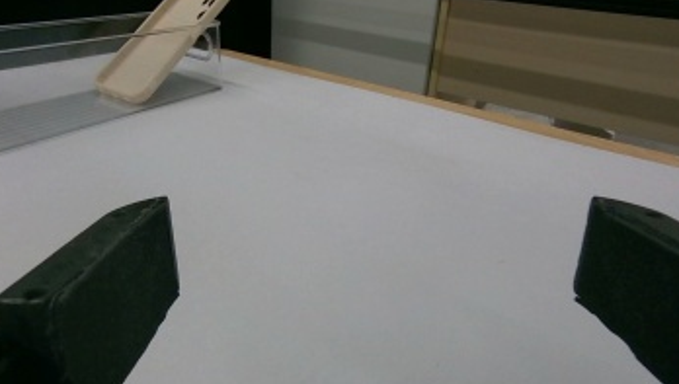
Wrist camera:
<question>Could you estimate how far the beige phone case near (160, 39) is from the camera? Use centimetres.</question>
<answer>41.1 cm</answer>
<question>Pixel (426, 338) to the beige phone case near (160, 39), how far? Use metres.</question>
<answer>0.375 m</answer>
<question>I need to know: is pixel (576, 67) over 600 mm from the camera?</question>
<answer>yes</answer>
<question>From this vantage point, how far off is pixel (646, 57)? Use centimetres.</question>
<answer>118.9 cm</answer>
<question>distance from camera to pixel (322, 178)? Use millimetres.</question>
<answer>313 mm</answer>
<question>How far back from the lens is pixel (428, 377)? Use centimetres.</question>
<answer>17.1 cm</answer>
